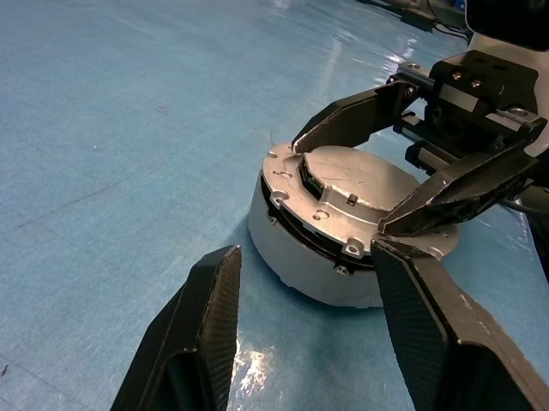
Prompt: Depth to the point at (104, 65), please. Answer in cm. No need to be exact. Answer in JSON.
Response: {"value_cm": 26}

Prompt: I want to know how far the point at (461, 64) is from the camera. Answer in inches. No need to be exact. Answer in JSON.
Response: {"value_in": 6}

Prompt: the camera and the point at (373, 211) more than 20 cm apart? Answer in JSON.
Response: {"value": false}

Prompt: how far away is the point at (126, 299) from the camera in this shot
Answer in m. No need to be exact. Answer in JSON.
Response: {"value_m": 0.13}

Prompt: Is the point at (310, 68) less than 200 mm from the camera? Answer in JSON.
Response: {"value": false}

